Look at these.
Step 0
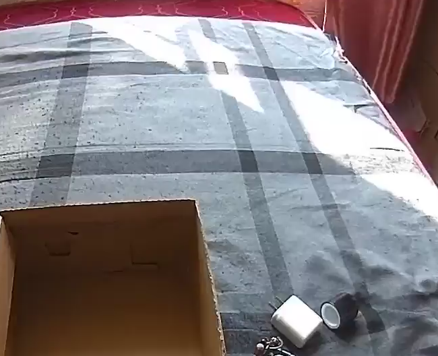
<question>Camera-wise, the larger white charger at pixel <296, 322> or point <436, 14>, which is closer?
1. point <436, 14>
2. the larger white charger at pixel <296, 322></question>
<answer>2. the larger white charger at pixel <296, 322></answer>
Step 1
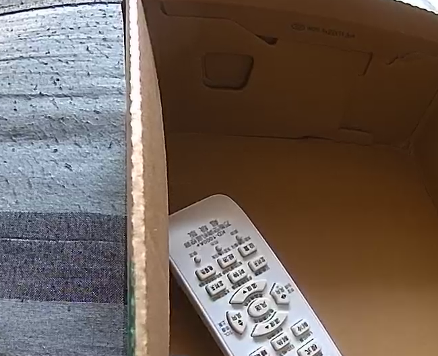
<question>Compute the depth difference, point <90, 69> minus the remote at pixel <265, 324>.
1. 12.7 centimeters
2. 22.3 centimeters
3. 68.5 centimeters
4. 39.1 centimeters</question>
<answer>1. 12.7 centimeters</answer>
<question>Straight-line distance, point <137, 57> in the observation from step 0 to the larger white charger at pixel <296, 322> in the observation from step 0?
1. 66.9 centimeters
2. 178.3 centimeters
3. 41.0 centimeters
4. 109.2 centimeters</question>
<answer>1. 66.9 centimeters</answer>
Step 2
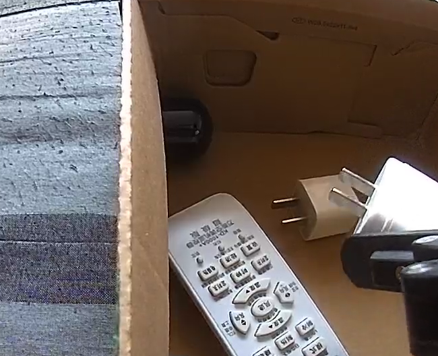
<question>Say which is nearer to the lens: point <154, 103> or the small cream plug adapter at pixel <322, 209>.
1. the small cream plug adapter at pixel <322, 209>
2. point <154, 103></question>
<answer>2. point <154, 103></answer>
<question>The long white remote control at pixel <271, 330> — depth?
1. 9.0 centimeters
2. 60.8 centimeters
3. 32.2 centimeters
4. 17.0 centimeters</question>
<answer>4. 17.0 centimeters</answer>
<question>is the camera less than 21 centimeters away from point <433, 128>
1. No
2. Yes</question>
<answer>1. No</answer>
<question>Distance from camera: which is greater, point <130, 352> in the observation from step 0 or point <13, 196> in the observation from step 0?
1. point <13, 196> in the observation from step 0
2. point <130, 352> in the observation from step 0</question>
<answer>1. point <13, 196> in the observation from step 0</answer>
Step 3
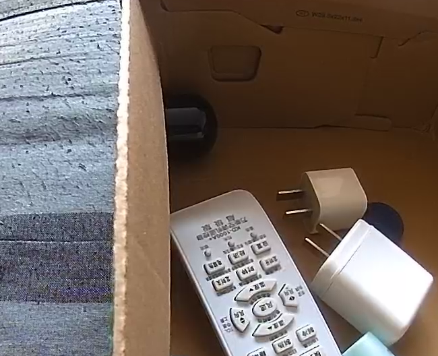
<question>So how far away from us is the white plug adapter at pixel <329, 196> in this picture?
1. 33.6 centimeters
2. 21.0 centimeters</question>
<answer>2. 21.0 centimeters</answer>
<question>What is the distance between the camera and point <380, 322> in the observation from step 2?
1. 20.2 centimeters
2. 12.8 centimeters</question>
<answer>1. 20.2 centimeters</answer>
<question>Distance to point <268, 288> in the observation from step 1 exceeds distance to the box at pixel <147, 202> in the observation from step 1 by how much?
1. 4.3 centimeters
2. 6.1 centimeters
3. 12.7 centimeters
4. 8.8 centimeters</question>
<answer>4. 8.8 centimeters</answer>
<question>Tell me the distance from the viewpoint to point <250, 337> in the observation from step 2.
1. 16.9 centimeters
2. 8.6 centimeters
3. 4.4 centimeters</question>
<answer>1. 16.9 centimeters</answer>
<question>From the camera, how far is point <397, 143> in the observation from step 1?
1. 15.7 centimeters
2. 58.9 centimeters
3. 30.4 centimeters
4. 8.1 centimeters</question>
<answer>3. 30.4 centimeters</answer>
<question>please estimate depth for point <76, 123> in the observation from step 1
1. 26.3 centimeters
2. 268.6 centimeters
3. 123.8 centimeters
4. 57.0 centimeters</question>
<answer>1. 26.3 centimeters</answer>
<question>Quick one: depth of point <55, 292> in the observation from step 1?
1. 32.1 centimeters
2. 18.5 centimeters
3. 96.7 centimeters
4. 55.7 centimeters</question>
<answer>2. 18.5 centimeters</answer>
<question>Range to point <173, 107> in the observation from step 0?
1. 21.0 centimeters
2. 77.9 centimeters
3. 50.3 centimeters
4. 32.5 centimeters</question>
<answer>2. 77.9 centimeters</answer>
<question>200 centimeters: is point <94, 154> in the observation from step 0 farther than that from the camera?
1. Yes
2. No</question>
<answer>2. No</answer>
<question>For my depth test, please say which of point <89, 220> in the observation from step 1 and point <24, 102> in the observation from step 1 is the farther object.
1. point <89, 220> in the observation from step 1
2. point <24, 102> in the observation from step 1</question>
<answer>2. point <24, 102> in the observation from step 1</answer>
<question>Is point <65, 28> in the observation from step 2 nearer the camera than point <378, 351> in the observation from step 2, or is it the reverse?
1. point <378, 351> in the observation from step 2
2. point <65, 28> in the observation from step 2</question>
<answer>1. point <378, 351> in the observation from step 2</answer>
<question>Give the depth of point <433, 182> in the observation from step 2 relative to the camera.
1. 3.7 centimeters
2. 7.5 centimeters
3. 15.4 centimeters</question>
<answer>3. 15.4 centimeters</answer>
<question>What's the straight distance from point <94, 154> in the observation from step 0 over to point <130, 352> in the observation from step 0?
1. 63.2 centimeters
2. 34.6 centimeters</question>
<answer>2. 34.6 centimeters</answer>
